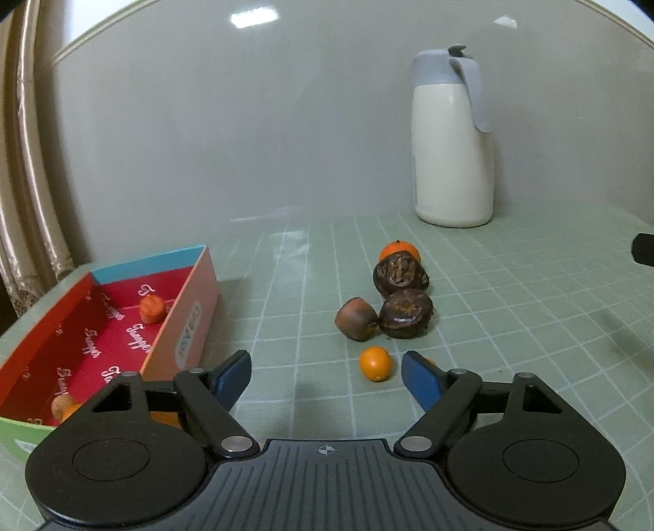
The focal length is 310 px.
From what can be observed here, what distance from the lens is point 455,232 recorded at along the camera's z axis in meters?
0.392

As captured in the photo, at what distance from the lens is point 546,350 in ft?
0.580

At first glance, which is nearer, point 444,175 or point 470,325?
point 470,325

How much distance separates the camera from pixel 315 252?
39.1 centimetres

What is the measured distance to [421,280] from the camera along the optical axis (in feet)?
0.834

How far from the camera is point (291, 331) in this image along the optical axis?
0.813ft

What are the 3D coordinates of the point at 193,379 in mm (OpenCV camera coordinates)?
(-44, 33, 92)

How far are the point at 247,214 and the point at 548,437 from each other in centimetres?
54.1

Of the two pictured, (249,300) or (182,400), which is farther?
(249,300)

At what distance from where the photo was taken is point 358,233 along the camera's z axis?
43.3cm

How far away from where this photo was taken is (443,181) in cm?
37.9

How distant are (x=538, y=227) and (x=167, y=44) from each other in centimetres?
71.2

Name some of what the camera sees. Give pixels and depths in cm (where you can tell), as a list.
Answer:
- curtain [29, 163]
- red-lined box [123, 327]: 27.0 cm
- small orange fruit [375, 362]: 18.1 cm
- grey lid [434, 69]: 31.5 cm

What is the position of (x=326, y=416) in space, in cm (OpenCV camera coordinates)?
(0.1, 7.9, 16.7)

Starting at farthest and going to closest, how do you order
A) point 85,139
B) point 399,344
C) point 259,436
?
1. point 85,139
2. point 399,344
3. point 259,436

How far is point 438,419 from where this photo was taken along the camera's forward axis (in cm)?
6.9

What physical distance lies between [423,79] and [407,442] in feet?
1.423

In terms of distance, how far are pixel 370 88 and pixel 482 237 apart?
299 mm
